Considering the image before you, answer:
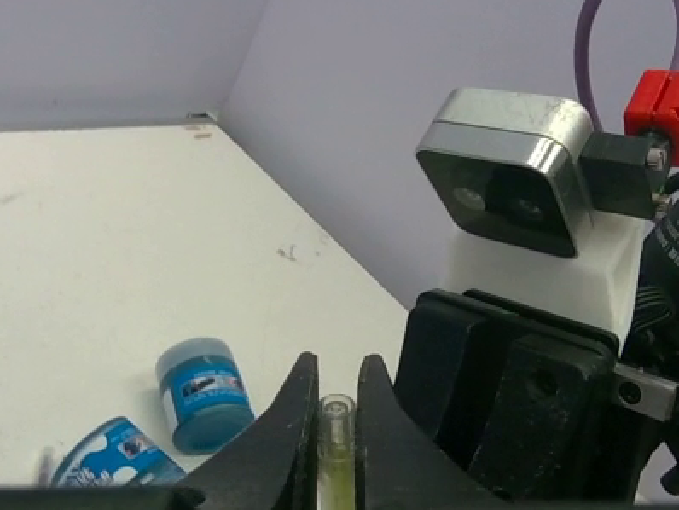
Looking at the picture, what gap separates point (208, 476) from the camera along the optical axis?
8.4 cm

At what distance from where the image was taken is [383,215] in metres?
0.885

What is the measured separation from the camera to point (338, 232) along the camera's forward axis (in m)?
0.930

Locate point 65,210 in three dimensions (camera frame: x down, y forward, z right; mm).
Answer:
(-43, 680, -272)

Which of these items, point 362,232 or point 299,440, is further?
point 362,232

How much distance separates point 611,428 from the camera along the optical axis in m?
0.180

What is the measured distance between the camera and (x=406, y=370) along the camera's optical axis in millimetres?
190

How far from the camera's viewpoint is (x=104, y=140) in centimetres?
80.5

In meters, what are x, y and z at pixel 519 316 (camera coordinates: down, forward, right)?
(0.017, 0.185, 0.051)

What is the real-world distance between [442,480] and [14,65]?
774 mm

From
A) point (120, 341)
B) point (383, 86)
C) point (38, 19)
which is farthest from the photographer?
point (383, 86)

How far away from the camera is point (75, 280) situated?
613 millimetres

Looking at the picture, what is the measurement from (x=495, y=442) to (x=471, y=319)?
0.034 metres

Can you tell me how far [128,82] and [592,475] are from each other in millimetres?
799

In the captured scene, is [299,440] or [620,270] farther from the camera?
[620,270]

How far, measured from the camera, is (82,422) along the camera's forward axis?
0.504 metres

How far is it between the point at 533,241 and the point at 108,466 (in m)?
0.338

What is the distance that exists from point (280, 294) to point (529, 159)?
1.948 ft

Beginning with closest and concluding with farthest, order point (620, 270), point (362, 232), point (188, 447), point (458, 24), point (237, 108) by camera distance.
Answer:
point (620, 270) < point (188, 447) < point (458, 24) < point (362, 232) < point (237, 108)

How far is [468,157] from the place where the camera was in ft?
0.542

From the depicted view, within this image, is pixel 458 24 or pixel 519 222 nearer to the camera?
pixel 519 222

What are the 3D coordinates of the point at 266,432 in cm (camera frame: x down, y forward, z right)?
(2.7, 10.0, -1.1)

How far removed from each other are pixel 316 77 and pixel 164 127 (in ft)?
0.692
